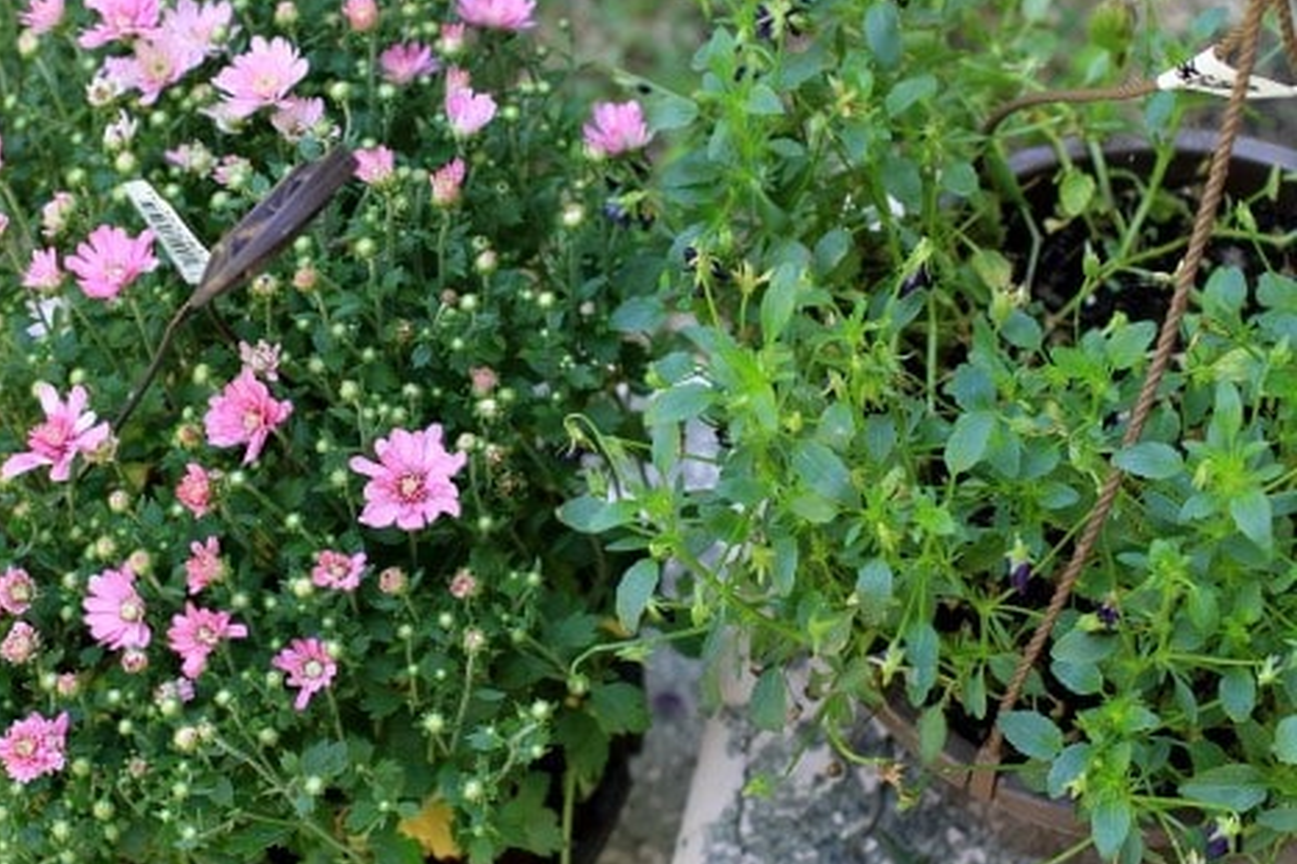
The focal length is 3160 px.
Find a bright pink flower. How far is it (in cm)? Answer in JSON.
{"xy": [409, 479], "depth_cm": 122.8}
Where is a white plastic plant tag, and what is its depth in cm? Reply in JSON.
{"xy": [168, 229], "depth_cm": 123.1}
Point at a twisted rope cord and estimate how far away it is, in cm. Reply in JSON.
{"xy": [1170, 320], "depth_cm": 112.2}
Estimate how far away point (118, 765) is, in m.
1.26
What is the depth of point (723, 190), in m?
1.28
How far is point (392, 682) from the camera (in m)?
1.28
